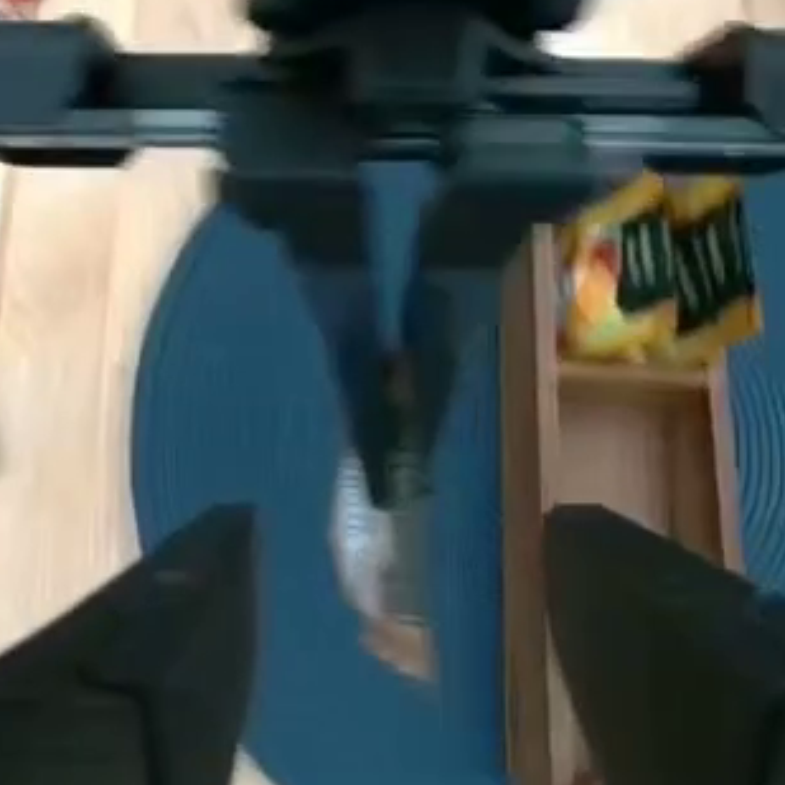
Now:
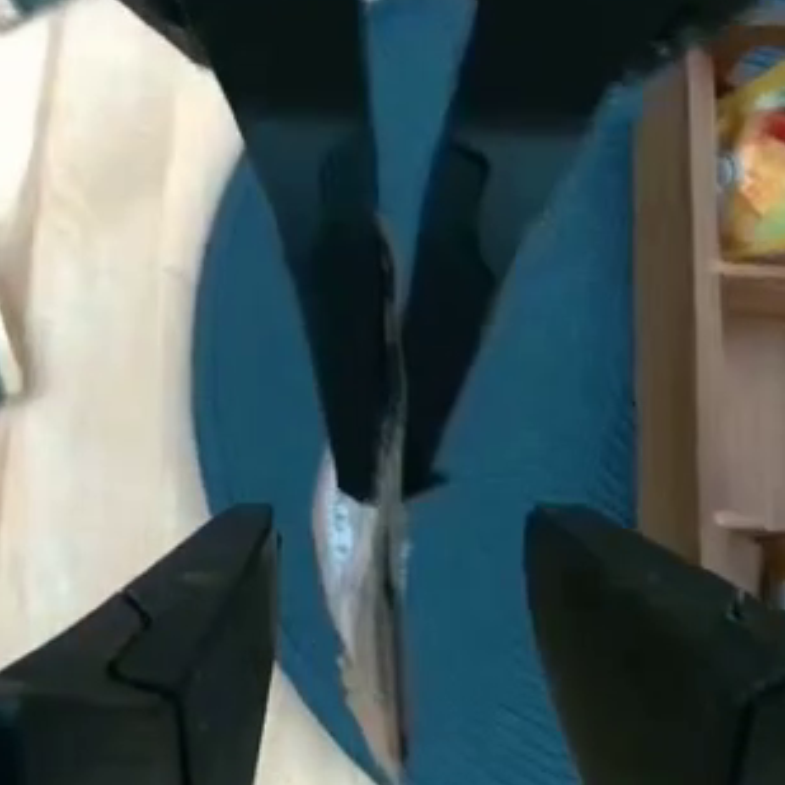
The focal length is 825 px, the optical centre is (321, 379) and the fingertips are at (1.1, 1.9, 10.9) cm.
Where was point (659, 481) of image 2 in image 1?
[518, 540]
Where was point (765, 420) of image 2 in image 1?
[605, 484]
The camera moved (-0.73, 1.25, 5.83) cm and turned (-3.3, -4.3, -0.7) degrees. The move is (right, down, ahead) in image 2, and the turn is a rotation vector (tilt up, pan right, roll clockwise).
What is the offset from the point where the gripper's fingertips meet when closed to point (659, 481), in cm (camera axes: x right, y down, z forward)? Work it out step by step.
In image 1: (518, 540)
Lens distortion: small
With the camera's turn undone = (518, 540) rotated by (3.3, 4.3, 0.7) degrees = (581, 497)
Shift in x = 581 − 659 = -78 px
Pixels from centre = 581 − 321 = 260 px
Depth = (focal length × move right − pixels from centre × move ahead) ÷ shift = (825 × (-0.73) − 260 × 5.83) ÷ (-78) = (-602.25 − 1515.8) ÷ (-78) = -2118.05 ÷ (-78) = 27.2 cm
Right of the camera = (x − centre x) × depth ÷ focal length = (659 − 321) × 27.2 ÷ 825 = 11.1 cm
Down from the camera = (y − centre y) × depth ÷ focal length = (481 − 379) × 27.2 ÷ 825 = 3.4 cm
Offset = (right, down, depth) − fingertips = (11.1, 3.4, 27.2) − (1.1, 1.9, 10.9) = (10.0, 1.5, 16.3) cm
Between the fingers? no
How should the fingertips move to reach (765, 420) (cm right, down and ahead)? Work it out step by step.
In image 1: (605, 484)
Lens distortion: small
With the camera's turn undone = (605, 484) rotated by (3.3, 4.3, 0.7) degrees = (673, 442)
Shift in x = 673 − 765 = -92 px
Pixels from centre = 673 − 321 = 352 px
Depth = (focal length × move right − pixels from centre × move ahead) ÷ shift = (825 × (-0.73) − 352 × 5.83) ÷ (-92) = (-602.25 − 2052.16) ÷ (-92) = -2654.41 ÷ (-92) = 28.9 cm
Right of the camera ≈ 15.8 cm
Down from the camera ≈ 1.4 cm
Offset = (right, down, depth) − fingertips = (15.8, 1.4, 28.9) − (1.1, 1.9, 10.9) = (14.7, -0.5, 18.0) cm
Between the fingers? no
